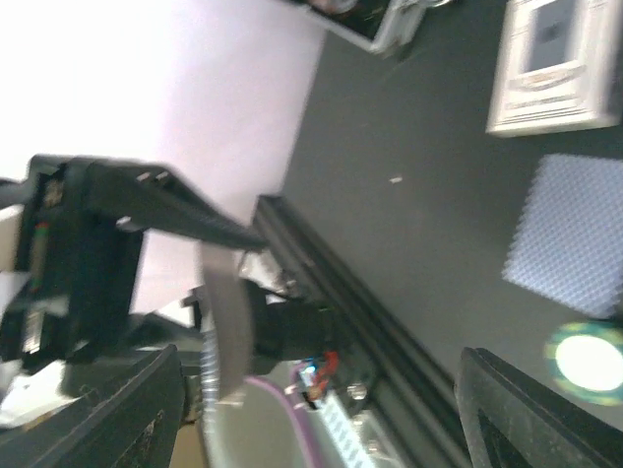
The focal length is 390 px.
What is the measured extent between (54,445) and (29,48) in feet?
1.872

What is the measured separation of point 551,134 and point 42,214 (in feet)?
0.930

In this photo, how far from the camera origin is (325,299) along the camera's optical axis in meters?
0.443

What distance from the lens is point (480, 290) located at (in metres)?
0.277

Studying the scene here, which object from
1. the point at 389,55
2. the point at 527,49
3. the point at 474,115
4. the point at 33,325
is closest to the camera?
the point at 33,325

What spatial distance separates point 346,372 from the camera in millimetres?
395

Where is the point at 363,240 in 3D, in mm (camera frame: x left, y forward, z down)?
(-55, 406, 7)

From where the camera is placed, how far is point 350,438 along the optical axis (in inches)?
15.15

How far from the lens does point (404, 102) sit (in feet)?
1.213

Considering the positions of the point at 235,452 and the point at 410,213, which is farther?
the point at 235,452

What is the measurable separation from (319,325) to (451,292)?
0.520 feet

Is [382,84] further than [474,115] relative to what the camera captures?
Yes

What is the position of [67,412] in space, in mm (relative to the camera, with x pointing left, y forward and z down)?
(39, 61, 28)

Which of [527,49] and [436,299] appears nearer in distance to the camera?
[527,49]

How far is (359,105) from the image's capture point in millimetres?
437

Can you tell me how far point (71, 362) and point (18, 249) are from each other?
0.055 m

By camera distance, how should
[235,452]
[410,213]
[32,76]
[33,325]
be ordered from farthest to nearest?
[235,452] → [32,76] → [410,213] → [33,325]

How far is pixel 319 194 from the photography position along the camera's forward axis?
1.643 ft

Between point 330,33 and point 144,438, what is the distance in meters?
0.542

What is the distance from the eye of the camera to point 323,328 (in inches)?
16.27

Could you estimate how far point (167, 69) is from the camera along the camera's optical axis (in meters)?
0.531

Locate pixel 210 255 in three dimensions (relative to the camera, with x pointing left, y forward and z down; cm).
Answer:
(4.2, 15.9, 0.9)

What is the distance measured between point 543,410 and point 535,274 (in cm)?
20.9
